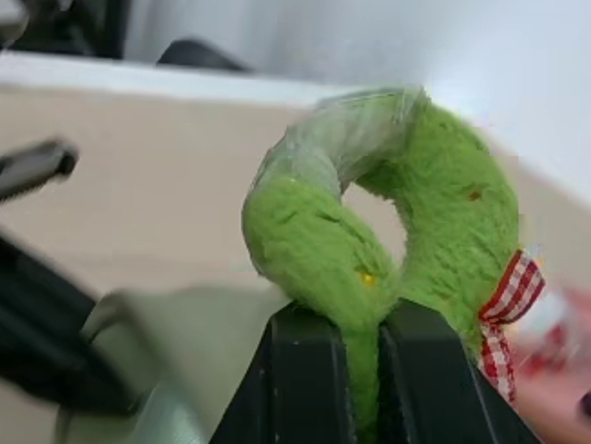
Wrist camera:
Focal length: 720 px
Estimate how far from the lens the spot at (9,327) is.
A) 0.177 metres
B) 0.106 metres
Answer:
A)
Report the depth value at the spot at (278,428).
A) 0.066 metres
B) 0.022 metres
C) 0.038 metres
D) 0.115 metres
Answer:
A)
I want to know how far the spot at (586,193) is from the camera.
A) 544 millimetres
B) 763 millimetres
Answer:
B)
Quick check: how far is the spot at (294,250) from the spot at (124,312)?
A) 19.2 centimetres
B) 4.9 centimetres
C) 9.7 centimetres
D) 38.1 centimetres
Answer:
C)
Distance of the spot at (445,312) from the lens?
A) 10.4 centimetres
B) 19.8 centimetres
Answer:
A)
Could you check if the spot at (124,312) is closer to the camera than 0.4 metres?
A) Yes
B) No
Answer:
A)
